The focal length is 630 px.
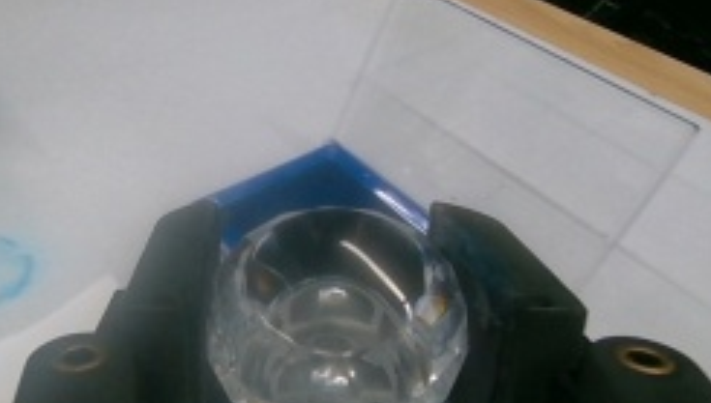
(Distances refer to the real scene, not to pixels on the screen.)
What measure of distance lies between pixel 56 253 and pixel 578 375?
0.24m

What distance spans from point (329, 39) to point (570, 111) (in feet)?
0.73

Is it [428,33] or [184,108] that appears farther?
[184,108]

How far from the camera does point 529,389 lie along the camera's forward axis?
0.262ft

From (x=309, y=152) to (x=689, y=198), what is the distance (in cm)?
19.6

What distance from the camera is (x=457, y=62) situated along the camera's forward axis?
27.9 cm

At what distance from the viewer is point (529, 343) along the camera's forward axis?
0.08 meters

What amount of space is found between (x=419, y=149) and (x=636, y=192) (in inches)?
3.63

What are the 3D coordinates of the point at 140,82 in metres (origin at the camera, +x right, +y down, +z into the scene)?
(-0.130, -0.072, 0.372)

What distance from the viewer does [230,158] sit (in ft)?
1.07

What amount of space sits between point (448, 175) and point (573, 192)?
0.178 ft

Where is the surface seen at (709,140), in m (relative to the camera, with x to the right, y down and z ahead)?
(0.200, -0.034, 0.392)

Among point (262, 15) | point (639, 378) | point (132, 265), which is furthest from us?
point (262, 15)

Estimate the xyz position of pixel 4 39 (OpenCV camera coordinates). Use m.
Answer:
(-0.230, -0.108, 0.392)

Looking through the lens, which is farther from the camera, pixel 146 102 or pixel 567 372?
pixel 146 102

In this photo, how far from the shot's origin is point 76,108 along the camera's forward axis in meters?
0.34

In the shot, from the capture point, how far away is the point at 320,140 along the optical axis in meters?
0.35

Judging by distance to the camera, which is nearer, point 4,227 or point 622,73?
point 4,227

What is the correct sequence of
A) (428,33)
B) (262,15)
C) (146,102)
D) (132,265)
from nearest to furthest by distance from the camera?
1. (132,265)
2. (428,33)
3. (146,102)
4. (262,15)

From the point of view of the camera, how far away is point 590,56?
1.617 feet

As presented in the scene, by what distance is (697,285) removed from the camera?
300 mm

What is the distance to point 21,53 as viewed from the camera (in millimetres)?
381

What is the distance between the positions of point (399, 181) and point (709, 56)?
1.77 m
